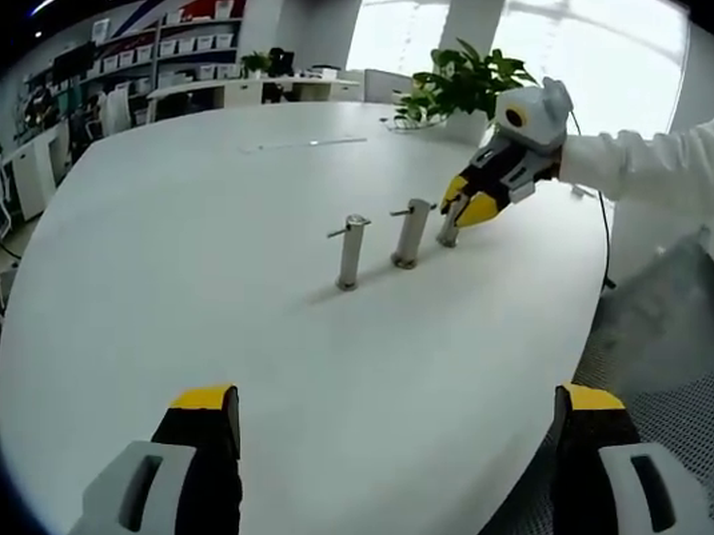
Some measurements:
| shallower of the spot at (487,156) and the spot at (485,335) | spot at (485,335) |
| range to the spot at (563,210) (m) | 0.525 |
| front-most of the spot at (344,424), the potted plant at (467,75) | spot at (344,424) |
